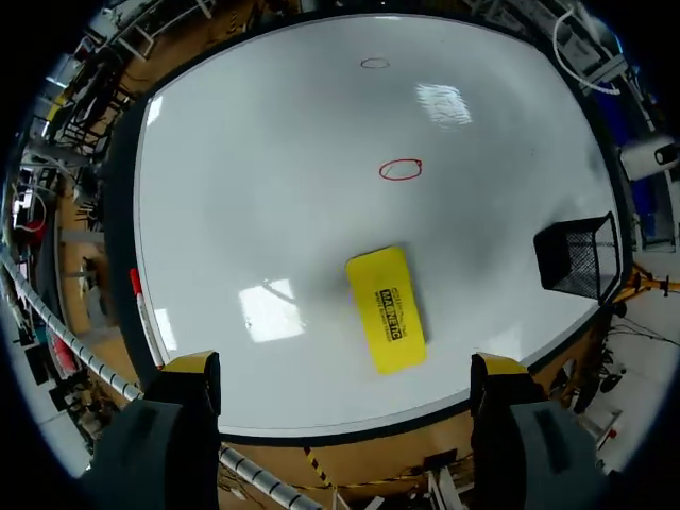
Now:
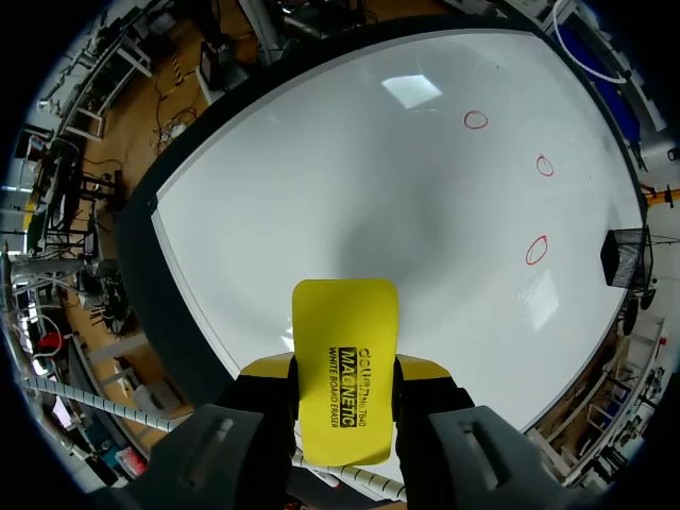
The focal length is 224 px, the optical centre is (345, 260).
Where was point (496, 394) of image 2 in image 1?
[312, 324]
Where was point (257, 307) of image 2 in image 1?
[166, 161]
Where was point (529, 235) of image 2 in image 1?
[392, 151]
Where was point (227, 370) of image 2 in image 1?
[133, 208]
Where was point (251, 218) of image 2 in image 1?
[191, 108]
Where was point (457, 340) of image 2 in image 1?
[271, 219]
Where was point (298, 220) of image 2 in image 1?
[211, 111]
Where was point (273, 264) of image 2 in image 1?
[186, 134]
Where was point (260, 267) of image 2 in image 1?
[180, 136]
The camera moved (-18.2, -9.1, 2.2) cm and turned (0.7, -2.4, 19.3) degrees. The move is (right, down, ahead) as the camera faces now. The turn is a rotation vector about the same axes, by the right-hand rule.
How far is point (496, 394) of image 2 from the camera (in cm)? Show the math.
Match in image 1: (312, 324)
Lens distortion: too large to triangulate
Depth by eye: about 18.7 cm
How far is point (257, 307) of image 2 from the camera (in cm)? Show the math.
Match in image 1: (166, 161)
Lens distortion: too large to triangulate
Depth by eye: about 20.0 cm
